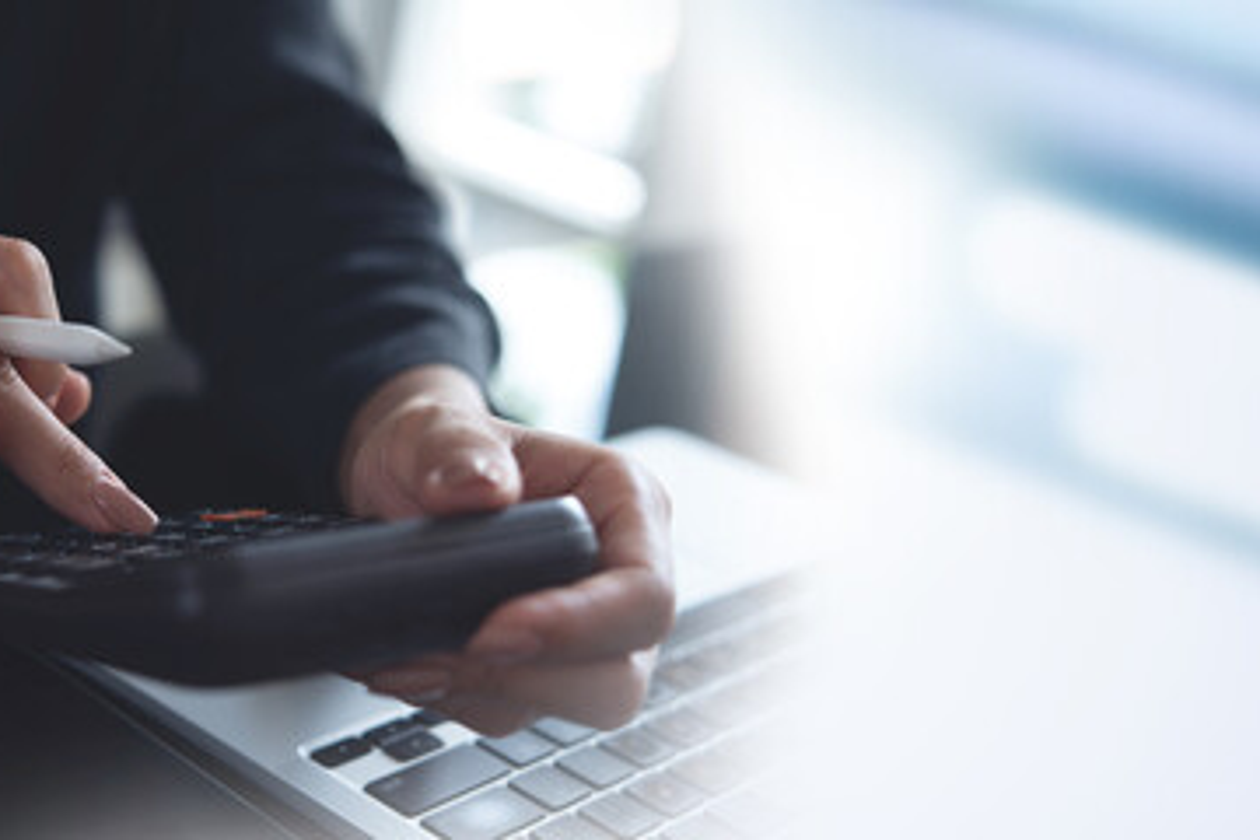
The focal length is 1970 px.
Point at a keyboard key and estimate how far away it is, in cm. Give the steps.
Location: (435, 778)
Endpoints: (372, 796), (502, 761)
Size in pixels = √((502 - 372)² + (796 - 761)²) = 135 px
Actual size ≈ 3.3 cm
Depth = focal length · actual size / size in pixels = 1970 · 3.3 / 135 = 48.2 cm
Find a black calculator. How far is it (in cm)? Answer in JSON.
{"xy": [243, 589], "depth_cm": 38.3}
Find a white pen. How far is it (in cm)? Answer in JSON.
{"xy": [43, 337], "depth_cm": 48.7}
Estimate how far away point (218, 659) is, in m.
0.38
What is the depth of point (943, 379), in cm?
67.6
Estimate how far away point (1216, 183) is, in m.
0.58
